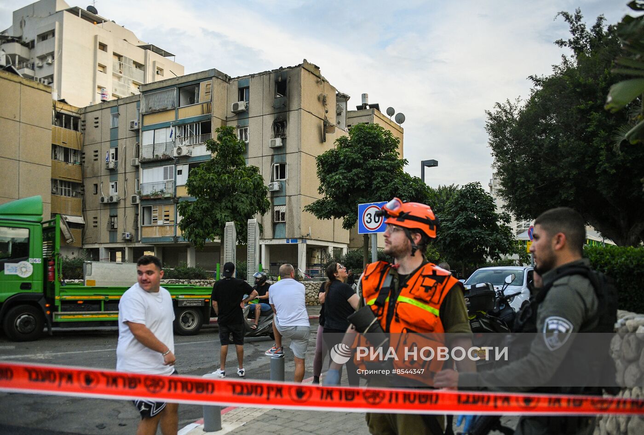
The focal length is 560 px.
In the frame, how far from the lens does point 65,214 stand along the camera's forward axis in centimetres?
4312

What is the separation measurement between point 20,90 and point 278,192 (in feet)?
60.3

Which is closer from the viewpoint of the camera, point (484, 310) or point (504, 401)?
point (504, 401)

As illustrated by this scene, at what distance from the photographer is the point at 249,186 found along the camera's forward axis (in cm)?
2553

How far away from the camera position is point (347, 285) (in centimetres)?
712

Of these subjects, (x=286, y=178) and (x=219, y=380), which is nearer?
(x=219, y=380)

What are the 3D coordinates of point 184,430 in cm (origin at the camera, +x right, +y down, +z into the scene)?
(-142, 220, 579)

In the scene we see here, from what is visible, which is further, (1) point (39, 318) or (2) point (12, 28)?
(2) point (12, 28)

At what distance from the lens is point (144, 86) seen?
41469 mm

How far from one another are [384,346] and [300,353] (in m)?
4.57

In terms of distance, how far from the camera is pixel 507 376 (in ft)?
7.95

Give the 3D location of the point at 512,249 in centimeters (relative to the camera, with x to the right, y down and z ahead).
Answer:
(829, 140, 2438)

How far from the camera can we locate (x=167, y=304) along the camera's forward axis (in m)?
4.67

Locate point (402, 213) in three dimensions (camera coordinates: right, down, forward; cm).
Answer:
(46, -2, 323)

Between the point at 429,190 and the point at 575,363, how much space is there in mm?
27468

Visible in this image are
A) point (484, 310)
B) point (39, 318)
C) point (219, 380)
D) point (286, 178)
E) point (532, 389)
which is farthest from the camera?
point (286, 178)

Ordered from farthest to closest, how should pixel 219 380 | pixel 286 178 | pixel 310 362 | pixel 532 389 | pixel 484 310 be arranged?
pixel 286 178
pixel 310 362
pixel 484 310
pixel 219 380
pixel 532 389

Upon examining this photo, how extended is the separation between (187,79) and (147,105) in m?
4.34

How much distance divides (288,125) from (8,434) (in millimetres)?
31277

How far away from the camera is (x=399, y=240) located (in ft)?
10.5

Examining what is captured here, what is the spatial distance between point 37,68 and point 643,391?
189ft

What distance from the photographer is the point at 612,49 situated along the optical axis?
1948 cm

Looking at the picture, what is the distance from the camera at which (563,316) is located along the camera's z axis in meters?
2.31
